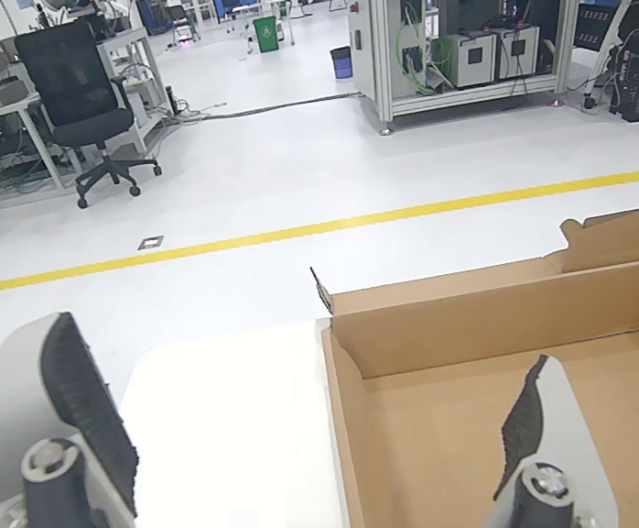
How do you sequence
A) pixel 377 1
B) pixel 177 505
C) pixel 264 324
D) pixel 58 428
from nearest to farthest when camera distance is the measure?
pixel 58 428 < pixel 177 505 < pixel 264 324 < pixel 377 1

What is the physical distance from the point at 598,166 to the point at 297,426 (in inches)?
96.15

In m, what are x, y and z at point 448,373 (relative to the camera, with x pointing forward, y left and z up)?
(0.386, -0.116, -0.097)

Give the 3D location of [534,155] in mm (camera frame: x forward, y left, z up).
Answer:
(2466, -1148, 575)

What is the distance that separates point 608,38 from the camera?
9.135 ft

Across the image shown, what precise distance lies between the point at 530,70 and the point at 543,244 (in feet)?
5.793

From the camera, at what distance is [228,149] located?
3.285 m

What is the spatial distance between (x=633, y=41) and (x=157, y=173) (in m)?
3.032

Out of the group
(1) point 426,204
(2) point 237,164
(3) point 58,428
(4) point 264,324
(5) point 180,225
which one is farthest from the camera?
(2) point 237,164

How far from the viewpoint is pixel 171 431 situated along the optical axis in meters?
0.383

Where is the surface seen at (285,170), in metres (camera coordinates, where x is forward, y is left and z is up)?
(2.793, 0.211, 0.561)

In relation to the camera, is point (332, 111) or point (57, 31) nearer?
point (57, 31)

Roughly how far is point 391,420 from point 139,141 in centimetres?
342.3

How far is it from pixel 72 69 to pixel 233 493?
3.247 m

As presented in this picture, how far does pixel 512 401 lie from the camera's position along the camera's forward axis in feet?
1.147

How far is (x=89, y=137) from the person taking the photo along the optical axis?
9.288 ft

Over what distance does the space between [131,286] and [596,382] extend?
1.951 metres

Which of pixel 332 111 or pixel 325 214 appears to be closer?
pixel 325 214

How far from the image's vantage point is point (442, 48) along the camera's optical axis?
308.8 cm

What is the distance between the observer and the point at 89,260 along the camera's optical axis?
2.261 metres

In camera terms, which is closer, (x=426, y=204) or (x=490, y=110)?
(x=426, y=204)

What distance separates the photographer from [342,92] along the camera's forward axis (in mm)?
4005

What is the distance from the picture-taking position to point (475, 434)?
325 millimetres
